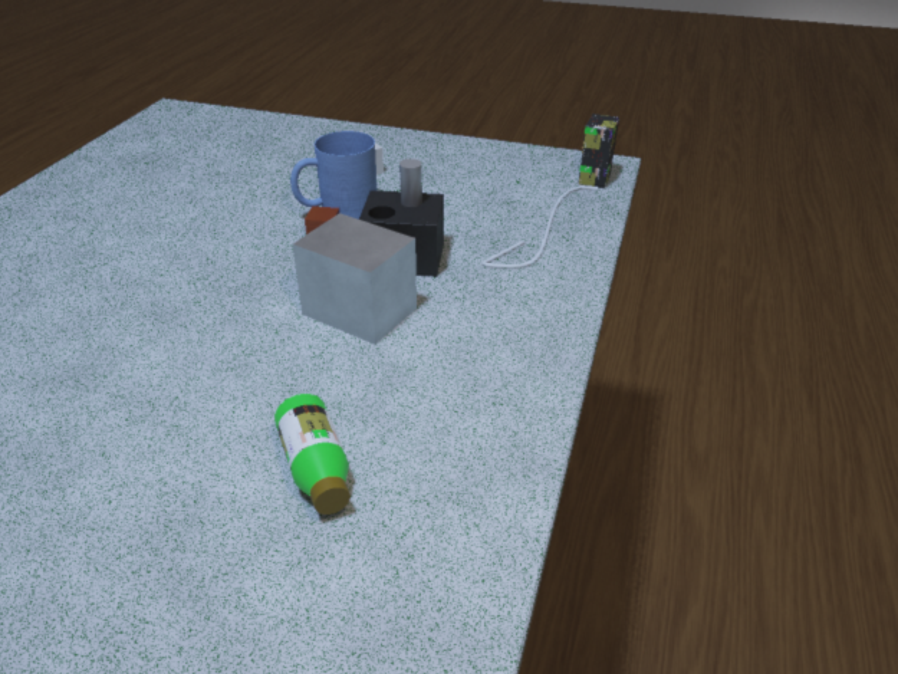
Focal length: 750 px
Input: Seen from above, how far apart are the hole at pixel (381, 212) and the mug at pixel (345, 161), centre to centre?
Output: about 5.6 inches
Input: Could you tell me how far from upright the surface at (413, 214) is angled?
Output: about 90°
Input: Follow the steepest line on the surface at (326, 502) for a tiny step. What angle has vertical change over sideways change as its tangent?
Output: about 90°
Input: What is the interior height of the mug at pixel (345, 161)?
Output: about 3.6 inches
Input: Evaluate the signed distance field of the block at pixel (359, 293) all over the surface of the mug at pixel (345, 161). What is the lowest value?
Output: about 5.2 inches
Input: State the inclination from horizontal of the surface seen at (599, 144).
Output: about 90°
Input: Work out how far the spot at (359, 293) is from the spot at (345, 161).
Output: about 9.9 inches
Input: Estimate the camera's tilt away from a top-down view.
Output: about 52°
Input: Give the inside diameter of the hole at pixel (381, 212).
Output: about 1.3 inches
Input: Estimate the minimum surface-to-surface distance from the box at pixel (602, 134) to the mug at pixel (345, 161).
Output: about 11.6 inches
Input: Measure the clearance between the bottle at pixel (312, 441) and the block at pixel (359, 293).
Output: about 5.0 inches
